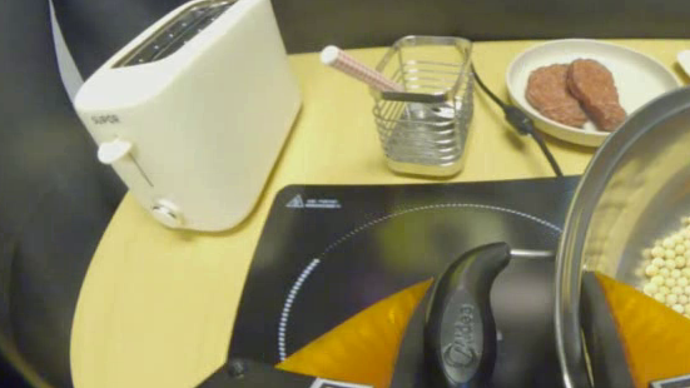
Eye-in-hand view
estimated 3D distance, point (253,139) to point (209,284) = 16 centimeters
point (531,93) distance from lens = 40 centimeters
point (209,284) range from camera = 35 centimeters
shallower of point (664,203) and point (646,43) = point (664,203)
